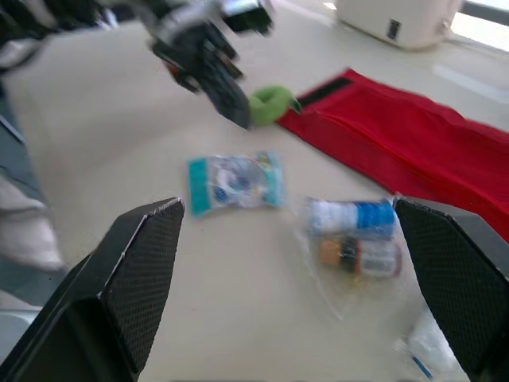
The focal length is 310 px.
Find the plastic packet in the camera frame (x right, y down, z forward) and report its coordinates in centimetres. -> (-1.1, -0.9, 31.6)
